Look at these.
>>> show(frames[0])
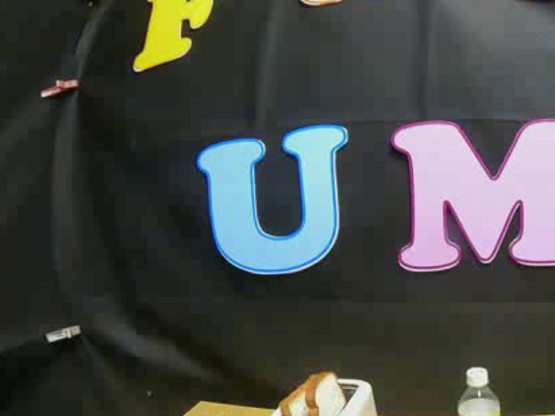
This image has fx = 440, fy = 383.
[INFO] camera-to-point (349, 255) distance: 862 mm
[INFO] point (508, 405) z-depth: 720 mm
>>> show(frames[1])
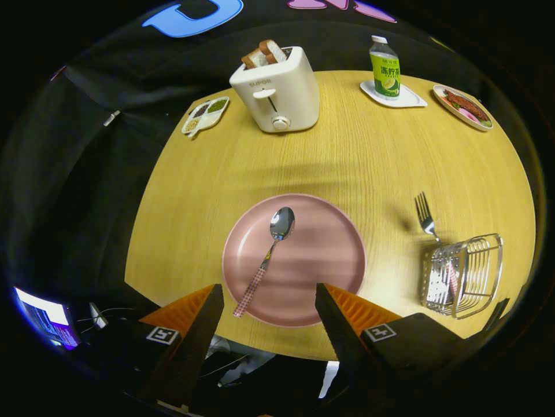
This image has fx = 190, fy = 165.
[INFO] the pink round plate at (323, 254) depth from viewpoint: 239 mm
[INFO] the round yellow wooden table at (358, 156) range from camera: 283 mm
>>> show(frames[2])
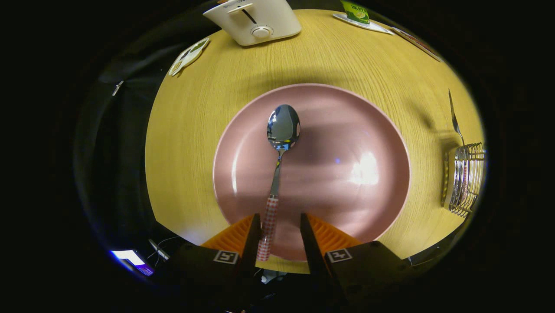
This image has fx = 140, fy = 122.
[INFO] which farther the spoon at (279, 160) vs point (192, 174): Point (192, 174)
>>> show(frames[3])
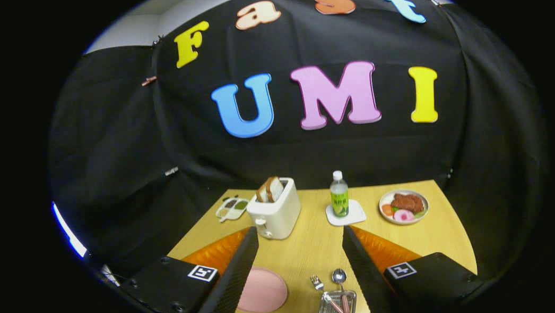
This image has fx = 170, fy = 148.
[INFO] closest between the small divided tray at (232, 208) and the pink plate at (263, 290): The pink plate
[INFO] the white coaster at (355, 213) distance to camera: 558 mm
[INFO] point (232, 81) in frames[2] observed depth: 181 mm
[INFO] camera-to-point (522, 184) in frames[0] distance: 725 mm
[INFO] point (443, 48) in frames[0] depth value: 794 mm
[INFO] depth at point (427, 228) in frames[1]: 169 mm
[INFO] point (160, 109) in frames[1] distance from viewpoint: 642 mm
